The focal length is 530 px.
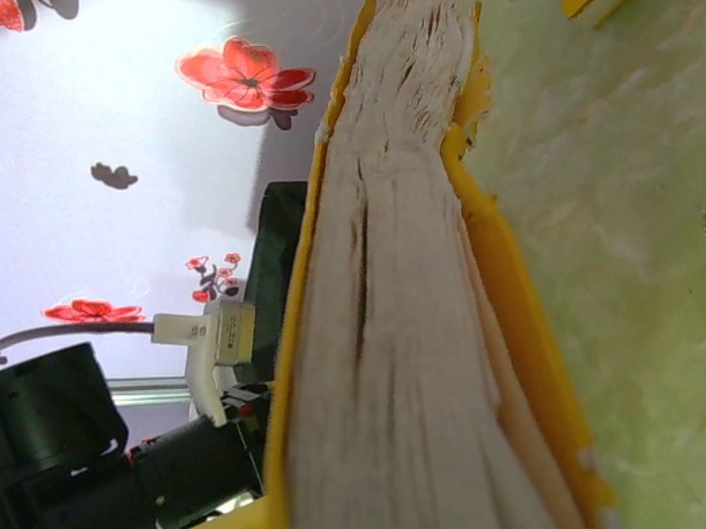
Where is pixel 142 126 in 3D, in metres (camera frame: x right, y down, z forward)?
(-0.196, -0.129, 0.505)

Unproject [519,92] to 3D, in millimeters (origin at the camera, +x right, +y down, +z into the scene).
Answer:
(100, -103, 313)

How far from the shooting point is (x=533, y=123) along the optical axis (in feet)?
0.98

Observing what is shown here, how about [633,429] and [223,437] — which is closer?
[633,429]

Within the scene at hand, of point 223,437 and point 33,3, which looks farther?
point 33,3

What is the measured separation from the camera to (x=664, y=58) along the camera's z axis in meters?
0.23

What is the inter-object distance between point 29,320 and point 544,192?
68.7 centimetres

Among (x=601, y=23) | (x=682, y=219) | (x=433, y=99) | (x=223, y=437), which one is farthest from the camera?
(x=223, y=437)

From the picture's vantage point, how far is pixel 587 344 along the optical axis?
25.3 cm

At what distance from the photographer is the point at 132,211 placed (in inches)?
23.19

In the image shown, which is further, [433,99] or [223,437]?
[223,437]

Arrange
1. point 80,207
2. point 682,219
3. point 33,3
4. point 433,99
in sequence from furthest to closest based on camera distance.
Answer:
point 80,207 > point 33,3 > point 682,219 > point 433,99

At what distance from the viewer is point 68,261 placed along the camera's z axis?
633 millimetres

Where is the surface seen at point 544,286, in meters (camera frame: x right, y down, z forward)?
(0.106, 0.012, 0.284)

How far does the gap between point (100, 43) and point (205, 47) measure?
0.266ft

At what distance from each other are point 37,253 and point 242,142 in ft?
0.92

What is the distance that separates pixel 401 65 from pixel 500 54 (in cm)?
27.0

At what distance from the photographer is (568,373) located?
0.26 metres

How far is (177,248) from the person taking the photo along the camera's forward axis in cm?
65.0

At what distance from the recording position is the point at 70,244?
2.006 ft

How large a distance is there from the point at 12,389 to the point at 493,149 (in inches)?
11.80

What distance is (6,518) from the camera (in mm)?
261

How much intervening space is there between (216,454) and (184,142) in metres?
0.33
